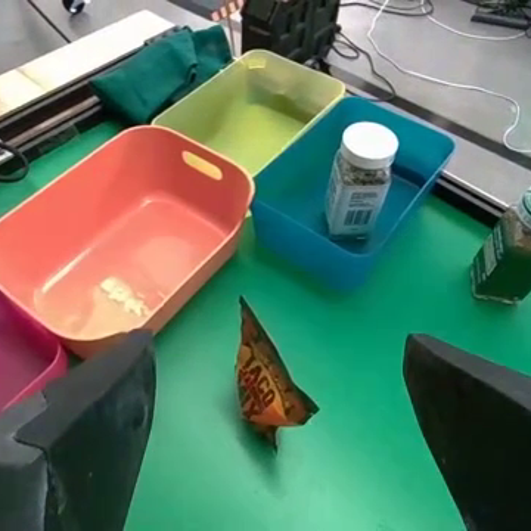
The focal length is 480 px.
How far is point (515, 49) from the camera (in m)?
2.218
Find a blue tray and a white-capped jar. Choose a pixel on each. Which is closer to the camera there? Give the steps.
Blue tray: at (291, 182), depth ≈ 49.0 cm
White-capped jar: at (360, 177), depth ≈ 39.4 cm
Compare the depths: 39.4 < 49.0
Closer to the camera: white-capped jar
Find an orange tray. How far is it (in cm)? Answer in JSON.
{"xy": [105, 251], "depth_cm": 45.2}
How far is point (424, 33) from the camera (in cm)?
230.6
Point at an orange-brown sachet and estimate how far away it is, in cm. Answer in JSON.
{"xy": [279, 406], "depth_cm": 28.8}
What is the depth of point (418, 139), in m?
0.475
